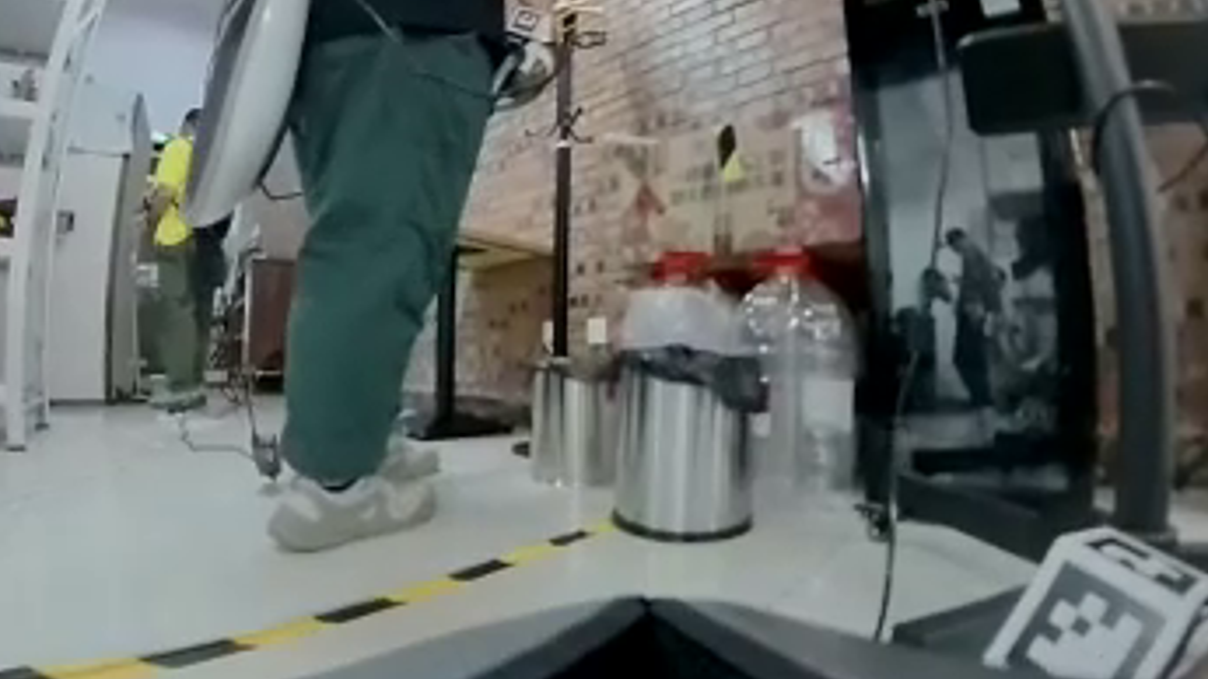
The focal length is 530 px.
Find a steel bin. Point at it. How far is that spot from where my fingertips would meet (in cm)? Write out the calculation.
Where the fingertips would meet: at (649, 590), depth ≈ 11.0 cm
Steel bin: at (684, 446), depth ≈ 76.0 cm
Forward = object depth − fingertip depth = 76.0 − 11.0 = 65.0 cm
Right of the fingertips ≈ 9.7 cm
Down from the fingertips ≈ 9.2 cm
Straight-line distance = √(forward² + right² + down²) = √(65.0² + 9.7² + 9.2²) = 66.4 cm
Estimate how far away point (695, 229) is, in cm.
111.2
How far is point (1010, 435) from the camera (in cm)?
73.7
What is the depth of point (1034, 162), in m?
0.70
